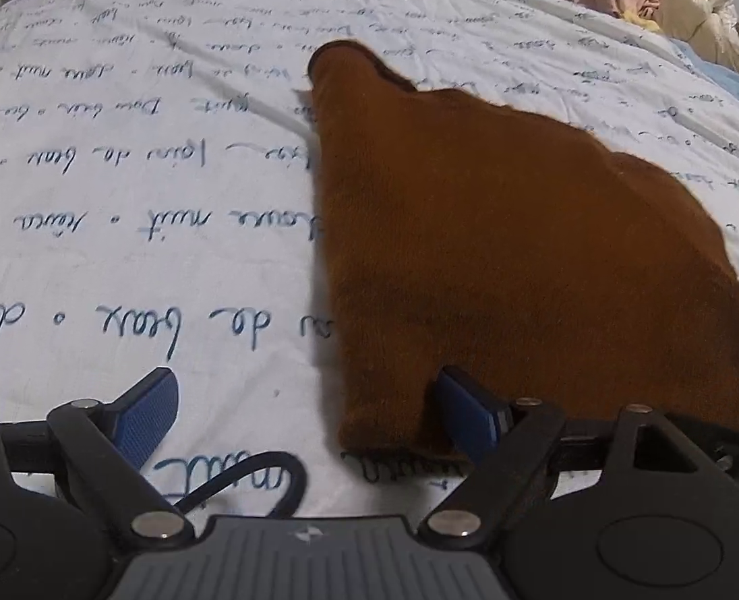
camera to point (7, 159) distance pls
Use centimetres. It's roughly 24.3 centimetres from the lens.
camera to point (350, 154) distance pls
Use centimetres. It's roughly 24.3 centimetres from the lens.
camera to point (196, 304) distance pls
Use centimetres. It's roughly 19.5 centimetres from the lens.
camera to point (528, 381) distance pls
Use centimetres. It's roughly 16.5 centimetres from the lens.
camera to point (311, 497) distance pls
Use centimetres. It's roughly 14.8 centimetres from the lens.
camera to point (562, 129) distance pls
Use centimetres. It's roughly 30.7 centimetres from the lens.
